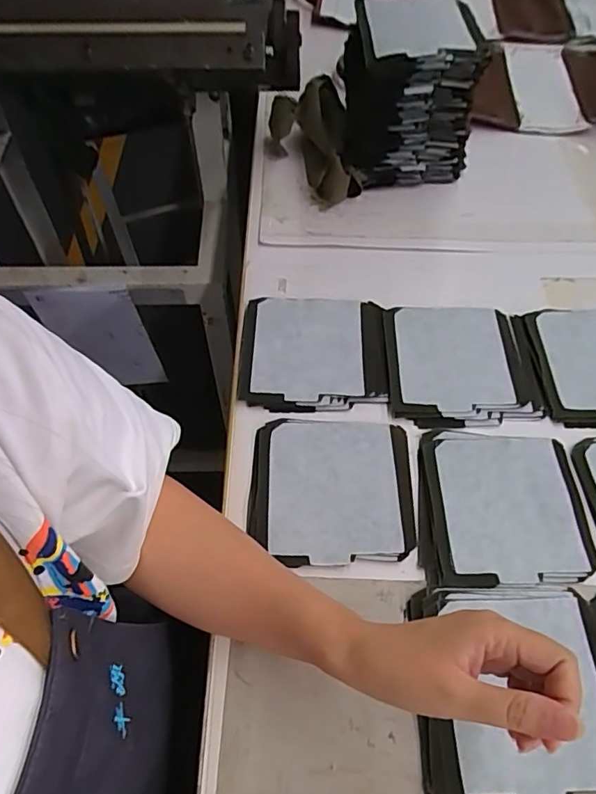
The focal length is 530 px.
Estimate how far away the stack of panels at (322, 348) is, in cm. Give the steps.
Edge pixels: (240, 355), (386, 355)
True size ≈ 14.4 cm
Size in pixels = 386 - 240 = 146 px
Distance = focal length · true size / size in pixels = 530 · 14.4 / 146 = 52.3 cm
